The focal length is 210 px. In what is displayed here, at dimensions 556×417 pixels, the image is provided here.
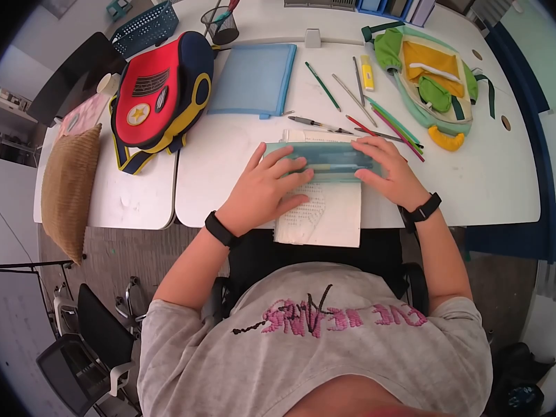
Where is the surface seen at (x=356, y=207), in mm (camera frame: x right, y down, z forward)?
(139, -2, 362)

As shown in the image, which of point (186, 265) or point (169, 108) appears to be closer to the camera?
point (186, 265)

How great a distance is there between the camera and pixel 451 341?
0.17 meters

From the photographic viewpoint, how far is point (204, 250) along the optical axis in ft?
1.08

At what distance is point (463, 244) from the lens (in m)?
1.01

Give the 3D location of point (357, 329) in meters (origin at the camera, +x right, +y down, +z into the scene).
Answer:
(0.105, 0.161, 0.237)

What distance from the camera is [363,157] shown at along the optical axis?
355mm

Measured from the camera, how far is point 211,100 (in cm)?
46.2

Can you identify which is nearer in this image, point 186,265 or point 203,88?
point 186,265

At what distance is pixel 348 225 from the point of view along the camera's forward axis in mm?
359

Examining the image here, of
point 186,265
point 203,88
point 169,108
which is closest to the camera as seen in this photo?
point 186,265

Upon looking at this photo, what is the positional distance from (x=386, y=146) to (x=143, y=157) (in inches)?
20.98

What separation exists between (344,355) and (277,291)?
0.571 feet

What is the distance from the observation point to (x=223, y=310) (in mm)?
469

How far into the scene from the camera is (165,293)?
32.2 centimetres

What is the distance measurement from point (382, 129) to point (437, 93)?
20.0cm

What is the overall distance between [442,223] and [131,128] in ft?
2.23

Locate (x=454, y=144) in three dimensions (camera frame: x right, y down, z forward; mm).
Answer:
(418, -158, 364)

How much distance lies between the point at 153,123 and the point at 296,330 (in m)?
0.47

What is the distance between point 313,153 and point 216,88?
1.049 feet

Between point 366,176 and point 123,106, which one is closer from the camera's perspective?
point 366,176

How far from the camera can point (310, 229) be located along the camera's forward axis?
0.37 meters

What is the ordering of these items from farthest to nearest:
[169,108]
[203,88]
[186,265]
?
1. [203,88]
2. [169,108]
3. [186,265]
